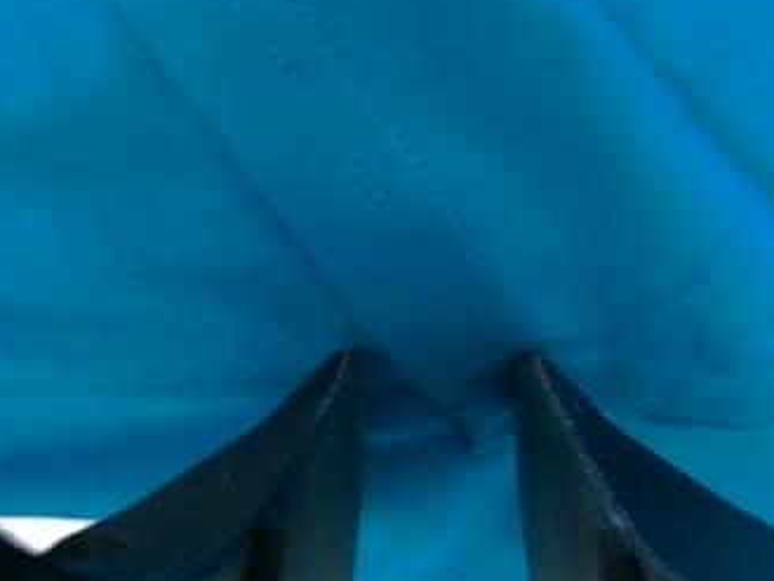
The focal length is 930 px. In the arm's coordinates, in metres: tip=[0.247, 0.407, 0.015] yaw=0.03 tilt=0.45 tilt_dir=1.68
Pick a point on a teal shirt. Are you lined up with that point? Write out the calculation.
Teal shirt: at (434, 389)
Spot straight below the gripper: (438, 373)
Gap right in the image ≈ 0.000 m
Gap up in the image ≈ -0.001 m
Image right, in the arm's axes = (cos(yaw), sin(yaw)) = (cos(0.03), sin(0.03)) = (1.000, 0.030)
Image up, in the arm's axes = (-sin(yaw), cos(yaw)) = (-0.030, 1.000)
Move = gap right × image right + gap up × image up = 0.000 × (1.000, 0.030) + (-0.001) × (-0.030, 1.000) = (0.000, -0.001) m
Goal = tip + move = (0.247, 0.407) + (0.000, -0.001) = (0.247, 0.406) m
Length of the move = √(0.000² + (-0.001)²) = 0.001 m
Lined up (within 0.02 m)? 0.001 < 0.02, so yes
